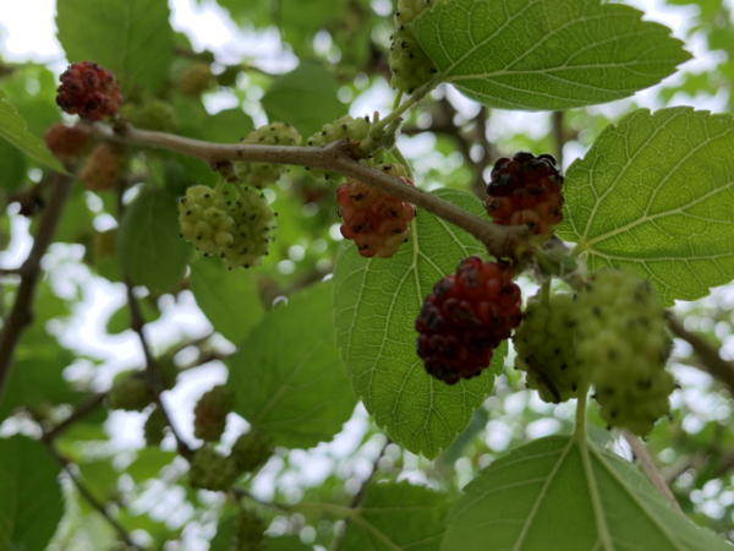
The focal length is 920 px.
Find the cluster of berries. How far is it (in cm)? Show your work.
Position in the image: (549, 321)
Edges: (471, 257), (667, 412)
Size in the image = √((667 − 471)² + (412 − 257)²) = 250 px
Actual size ≈ 3.6 cm
Depth = focal length × actual size / size in the image = 920 × 3.6 / 250 = 13.2 cm
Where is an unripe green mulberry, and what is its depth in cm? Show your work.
Position in the image: (625, 349)
Edges: (609, 269), (641, 435)
Size in the image = √((641 − 609)² + (435 − 269)²) = 169 px
Actual size ≈ 2.2 cm
Depth = focal length × actual size / size in the image = 920 × 2.2 / 169 = 12.0 cm
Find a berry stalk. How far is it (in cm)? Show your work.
Position in the image: (343, 165)
Edges: (97, 129), (526, 232)
Size in the image = √((526 − 97)² + (232 − 129)²) = 441 px
Actual size ≈ 7.1 cm
Depth = focal length × actual size / size in the image = 920 × 7.1 / 441 = 14.8 cm
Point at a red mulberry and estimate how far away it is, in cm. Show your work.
Position in the image: (467, 318)
Edges: (433, 375), (500, 263)
Size in the image = √((500 − 433)² + (375 − 263)²) = 131 px
Actual size ≈ 1.9 cm
Depth = focal length × actual size / size in the image = 920 × 1.9 / 131 = 13.3 cm
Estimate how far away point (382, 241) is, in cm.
15.7
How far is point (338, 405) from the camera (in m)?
0.238
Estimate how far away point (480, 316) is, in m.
0.131
